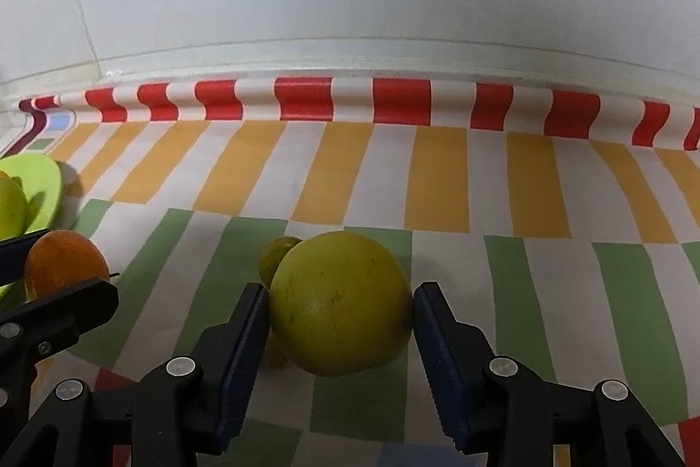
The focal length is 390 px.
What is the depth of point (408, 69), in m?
0.28
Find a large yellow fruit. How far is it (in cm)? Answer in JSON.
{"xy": [340, 311], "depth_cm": 10.5}
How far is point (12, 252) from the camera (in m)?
0.12
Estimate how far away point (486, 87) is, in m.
0.26
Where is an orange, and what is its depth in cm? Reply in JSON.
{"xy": [64, 265], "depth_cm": 11.6}
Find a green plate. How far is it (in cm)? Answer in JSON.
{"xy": [44, 187], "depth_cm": 24.7}
